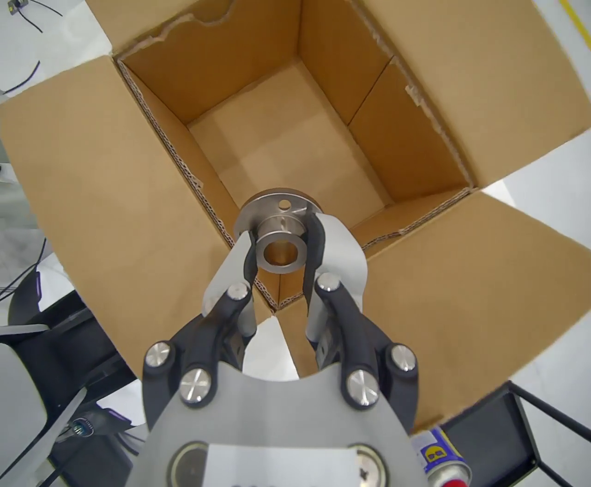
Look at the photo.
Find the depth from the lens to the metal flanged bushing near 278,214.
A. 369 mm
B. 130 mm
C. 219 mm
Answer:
B.
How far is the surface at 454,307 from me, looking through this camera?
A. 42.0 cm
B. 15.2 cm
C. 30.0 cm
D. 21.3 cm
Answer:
B.
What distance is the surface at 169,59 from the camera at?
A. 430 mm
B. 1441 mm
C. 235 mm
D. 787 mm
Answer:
C.
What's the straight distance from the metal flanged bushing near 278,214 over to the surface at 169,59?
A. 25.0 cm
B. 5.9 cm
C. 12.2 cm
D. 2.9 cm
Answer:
A.
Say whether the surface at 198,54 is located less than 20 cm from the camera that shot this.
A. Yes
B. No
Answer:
B.
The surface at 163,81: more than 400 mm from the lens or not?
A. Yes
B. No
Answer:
B.
